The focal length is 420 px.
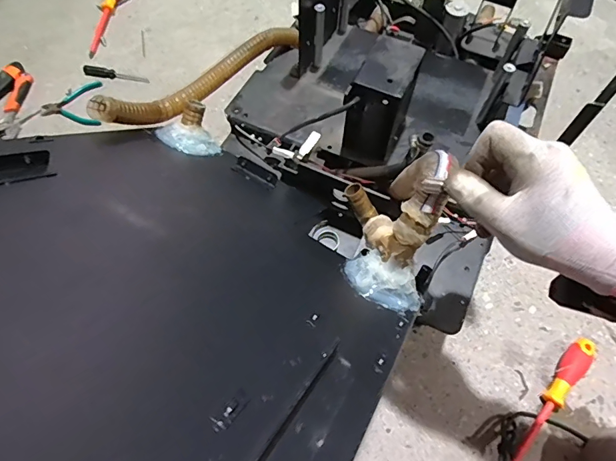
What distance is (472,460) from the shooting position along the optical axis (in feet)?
1.806

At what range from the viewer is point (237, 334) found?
11.12 inches

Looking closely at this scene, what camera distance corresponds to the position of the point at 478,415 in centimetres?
57.6

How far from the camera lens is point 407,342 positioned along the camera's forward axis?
62.6 cm

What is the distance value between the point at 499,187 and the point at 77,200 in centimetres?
33.9

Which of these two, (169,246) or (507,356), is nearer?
(169,246)

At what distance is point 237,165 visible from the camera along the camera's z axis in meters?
0.524

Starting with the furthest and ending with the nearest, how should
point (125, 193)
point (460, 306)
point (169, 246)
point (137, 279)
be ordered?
point (460, 306) > point (125, 193) > point (169, 246) > point (137, 279)

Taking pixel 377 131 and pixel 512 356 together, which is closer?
pixel 377 131

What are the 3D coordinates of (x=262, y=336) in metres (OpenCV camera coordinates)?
(-0.032, 0.073, 0.289)

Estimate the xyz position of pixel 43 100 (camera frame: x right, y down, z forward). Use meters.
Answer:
(-0.531, -0.262, 0.842)

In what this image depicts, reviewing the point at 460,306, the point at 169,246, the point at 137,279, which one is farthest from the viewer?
the point at 460,306

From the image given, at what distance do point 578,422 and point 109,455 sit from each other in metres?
0.619

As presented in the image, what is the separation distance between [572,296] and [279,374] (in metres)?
0.265

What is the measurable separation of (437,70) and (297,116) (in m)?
0.241

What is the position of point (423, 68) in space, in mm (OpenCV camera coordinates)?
(182, -254, 659)

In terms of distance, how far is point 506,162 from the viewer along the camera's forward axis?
12.12 inches

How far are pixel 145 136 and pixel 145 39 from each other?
21.44 inches

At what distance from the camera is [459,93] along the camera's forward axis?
635 millimetres

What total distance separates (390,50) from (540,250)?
32.0cm

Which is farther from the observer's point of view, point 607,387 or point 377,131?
point 607,387

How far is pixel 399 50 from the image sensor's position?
512 millimetres

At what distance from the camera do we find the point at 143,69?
88.8 centimetres
